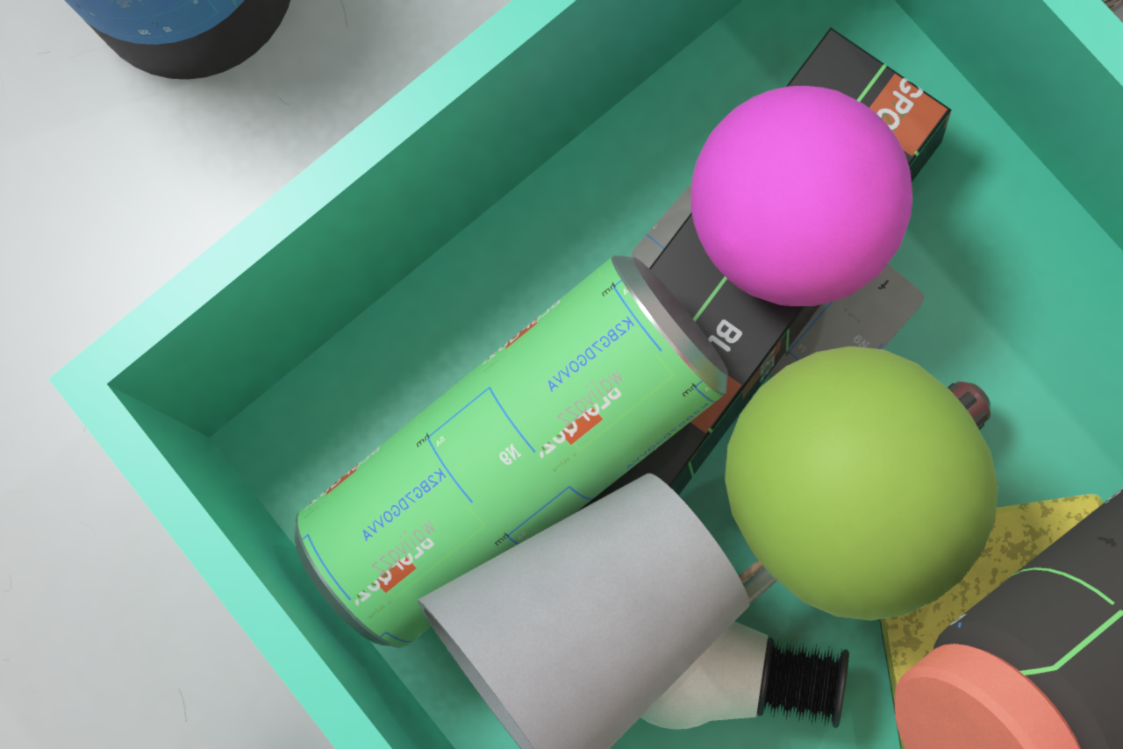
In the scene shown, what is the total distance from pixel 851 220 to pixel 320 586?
190 mm

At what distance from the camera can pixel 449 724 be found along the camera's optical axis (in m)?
0.71

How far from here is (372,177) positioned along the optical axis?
2.070ft

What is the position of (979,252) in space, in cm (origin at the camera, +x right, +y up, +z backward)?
(14.0, 4.1, -72.1)

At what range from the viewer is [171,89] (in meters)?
0.76

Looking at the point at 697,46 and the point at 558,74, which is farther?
the point at 697,46

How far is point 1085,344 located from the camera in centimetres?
71.2

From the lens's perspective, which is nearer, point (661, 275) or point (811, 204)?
point (811, 204)

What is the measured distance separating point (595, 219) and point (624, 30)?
0.08 metres

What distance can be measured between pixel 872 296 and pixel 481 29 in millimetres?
175

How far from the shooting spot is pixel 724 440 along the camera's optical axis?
0.72 meters

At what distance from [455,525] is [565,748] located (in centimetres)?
7.4

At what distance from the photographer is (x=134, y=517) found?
0.74m

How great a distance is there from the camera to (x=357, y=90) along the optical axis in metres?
0.75

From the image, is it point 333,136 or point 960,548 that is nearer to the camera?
point 960,548

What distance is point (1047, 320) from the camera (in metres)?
0.71

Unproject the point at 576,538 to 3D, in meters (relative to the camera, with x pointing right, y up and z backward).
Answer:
(0.004, -0.047, -0.619)
